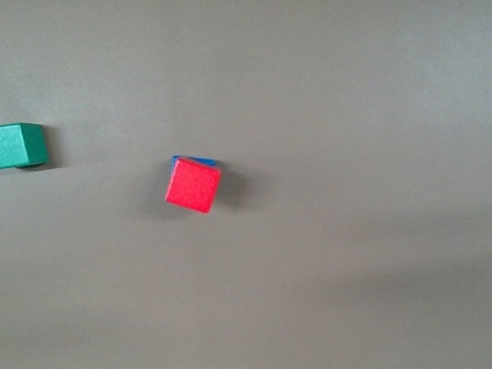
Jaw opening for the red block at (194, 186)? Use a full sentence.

The real-world width of the red block at (194, 186) is close to 5.2 centimeters.

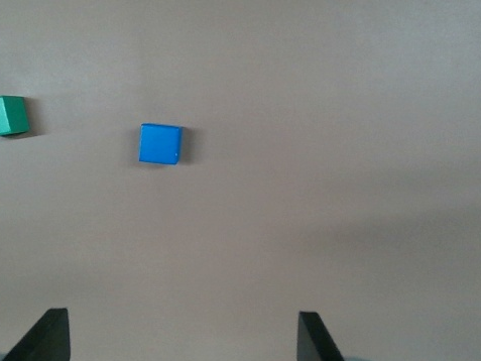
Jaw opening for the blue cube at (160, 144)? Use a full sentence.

The real-world width of the blue cube at (160, 144) is close to 5.4 centimeters.

